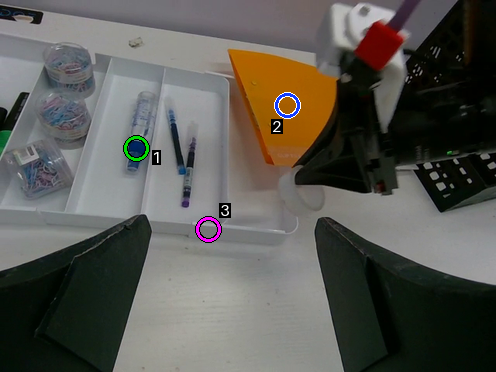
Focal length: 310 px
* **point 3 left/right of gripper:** Left
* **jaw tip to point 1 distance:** 0.29m
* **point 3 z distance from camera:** 0.36m
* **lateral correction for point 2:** Right
